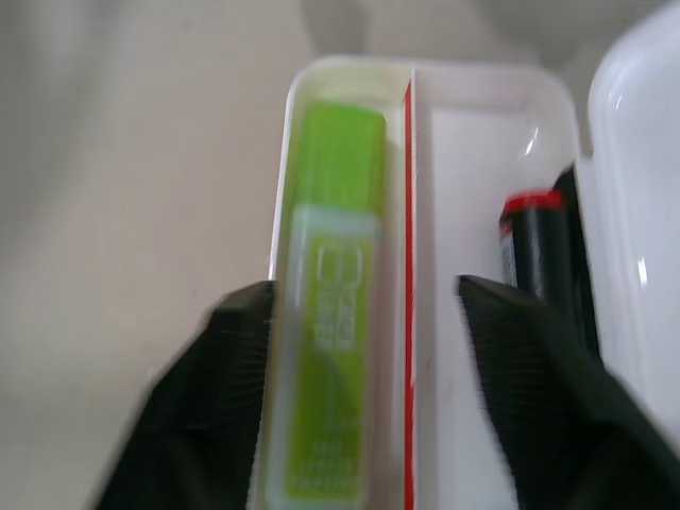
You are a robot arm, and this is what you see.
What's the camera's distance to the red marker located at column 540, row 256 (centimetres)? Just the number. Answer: 12.0
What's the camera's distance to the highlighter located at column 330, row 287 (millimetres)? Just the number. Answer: 117
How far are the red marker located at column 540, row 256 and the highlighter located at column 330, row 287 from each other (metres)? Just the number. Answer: 0.061
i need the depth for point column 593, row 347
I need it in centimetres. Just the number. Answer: 11.9
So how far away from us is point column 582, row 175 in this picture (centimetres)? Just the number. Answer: 13.2
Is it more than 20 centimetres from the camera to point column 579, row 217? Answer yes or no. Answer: no
